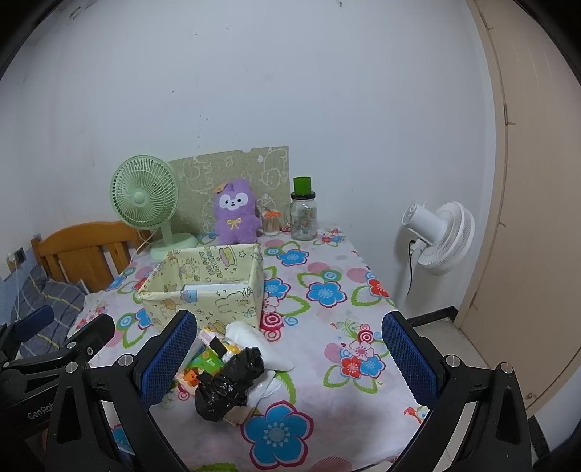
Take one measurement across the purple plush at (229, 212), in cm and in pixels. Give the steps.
True size ≈ 14.0 cm
Opposite edges: (214, 214), (257, 210)
Size in pixels = √((257 − 214)² + (214 − 210)²) = 43 px
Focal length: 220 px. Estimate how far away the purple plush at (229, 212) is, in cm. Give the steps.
Depth = focal length × true size / size in pixels = 220 × 14.0 / 43 = 71.6 cm
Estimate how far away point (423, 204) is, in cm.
83.0
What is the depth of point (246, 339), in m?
0.277
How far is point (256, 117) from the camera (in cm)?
64.8
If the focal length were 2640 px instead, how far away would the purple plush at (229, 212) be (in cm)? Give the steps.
Depth = focal length × true size / size in pixels = 2640 × 14.0 / 43 = 859.5 cm
